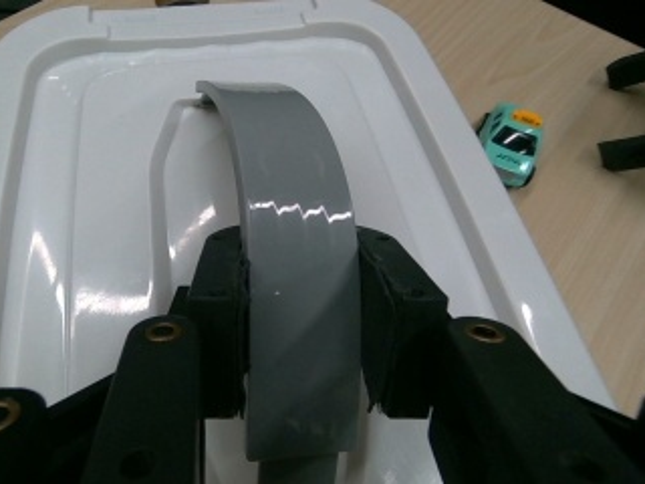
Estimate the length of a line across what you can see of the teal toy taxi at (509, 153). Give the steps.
Actual size ≈ 6.1 cm
Endpoints: (509, 103), (509, 186)
Apparent size = 186 - 103 = 83 px
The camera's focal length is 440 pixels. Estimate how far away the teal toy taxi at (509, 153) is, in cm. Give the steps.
Depth = focal length × actual size / apparent size = 440 × 6.1 / 83 = 32.3 cm
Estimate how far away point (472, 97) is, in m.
0.354
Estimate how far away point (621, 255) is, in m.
0.290
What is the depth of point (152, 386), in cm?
6.1
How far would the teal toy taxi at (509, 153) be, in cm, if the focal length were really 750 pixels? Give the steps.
Depth = focal length × actual size / apparent size = 750 × 6.1 / 83 = 55.1 cm
